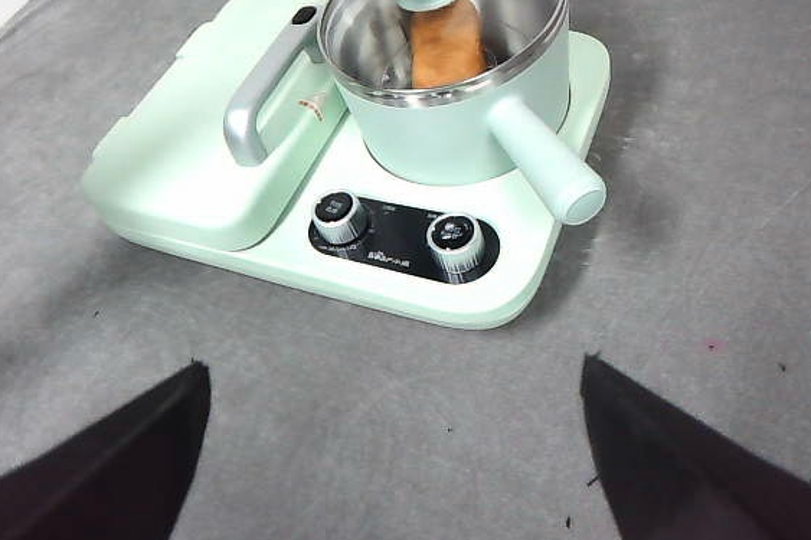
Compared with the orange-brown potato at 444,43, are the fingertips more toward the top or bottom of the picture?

Bottom.

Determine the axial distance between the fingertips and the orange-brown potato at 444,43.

Approximately 31.3 centimetres.

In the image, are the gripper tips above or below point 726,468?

Above.

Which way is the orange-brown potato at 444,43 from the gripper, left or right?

Right.

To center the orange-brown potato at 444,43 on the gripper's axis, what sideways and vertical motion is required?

Right: 3.1 centimetres, up: 3.1 centimetres.

